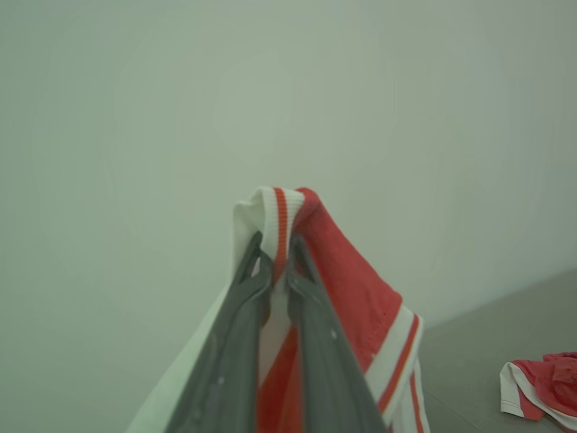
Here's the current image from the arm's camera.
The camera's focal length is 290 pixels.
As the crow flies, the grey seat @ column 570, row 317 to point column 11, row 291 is 115.6 cm.
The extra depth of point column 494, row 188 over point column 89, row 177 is 38.7 cm.
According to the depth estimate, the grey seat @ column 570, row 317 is 67.7 cm from the camera.
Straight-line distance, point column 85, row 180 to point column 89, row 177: 0.8 cm.
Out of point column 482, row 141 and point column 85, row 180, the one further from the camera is point column 482, row 141.
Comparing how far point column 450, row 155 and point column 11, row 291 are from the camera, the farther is point column 450, row 155.
